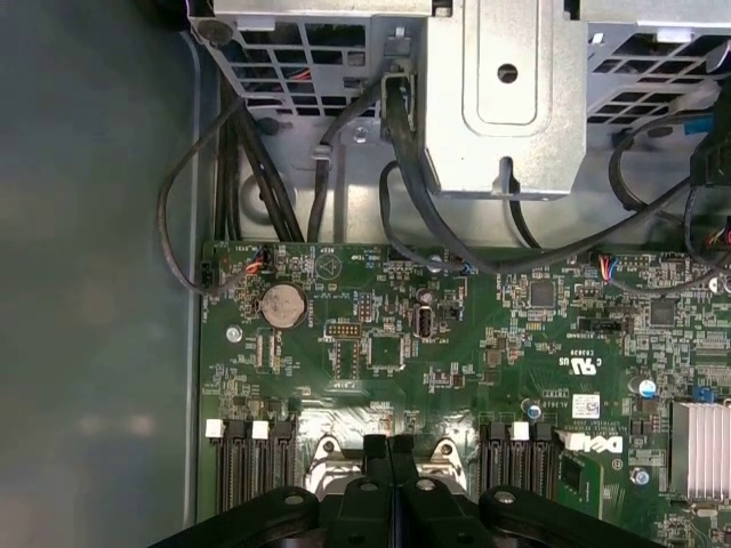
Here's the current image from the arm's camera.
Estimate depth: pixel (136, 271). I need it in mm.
Depth: 160 mm.

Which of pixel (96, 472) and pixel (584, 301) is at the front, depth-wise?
Pixel (96, 472), by the look of it.

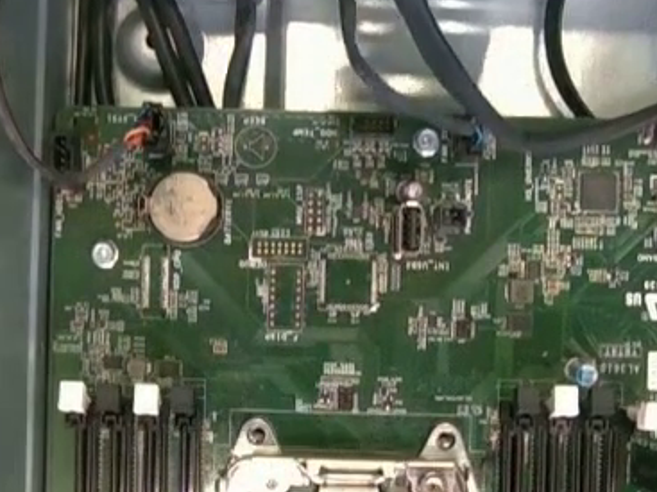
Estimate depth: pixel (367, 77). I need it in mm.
Depth: 227 mm.

